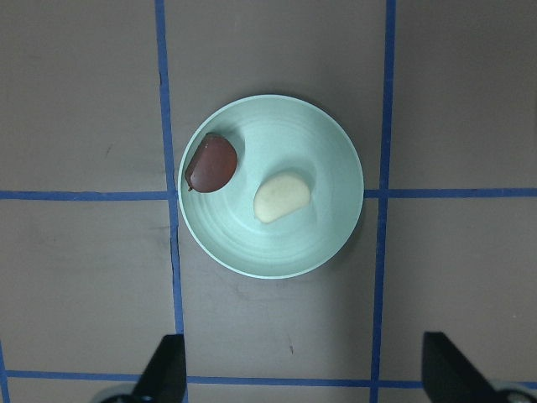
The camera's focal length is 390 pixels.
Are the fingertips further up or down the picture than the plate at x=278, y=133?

Down.

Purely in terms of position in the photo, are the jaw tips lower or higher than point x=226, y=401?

Higher.

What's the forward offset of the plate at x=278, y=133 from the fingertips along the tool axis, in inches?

Approx. 10.9 inches.

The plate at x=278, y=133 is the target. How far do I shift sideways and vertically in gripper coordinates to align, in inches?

0.1 inches to the left, then 4.1 inches up.

